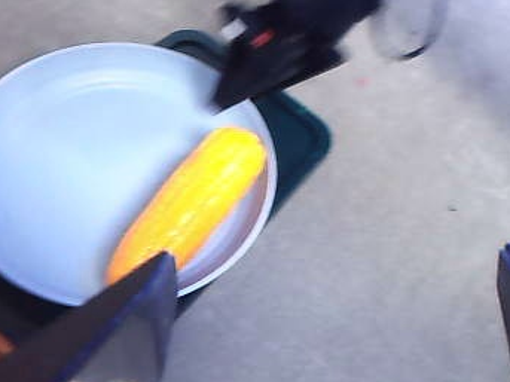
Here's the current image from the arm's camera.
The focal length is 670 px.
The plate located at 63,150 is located 0.405 metres from the end effector's fingertips.
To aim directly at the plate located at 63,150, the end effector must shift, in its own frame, down.
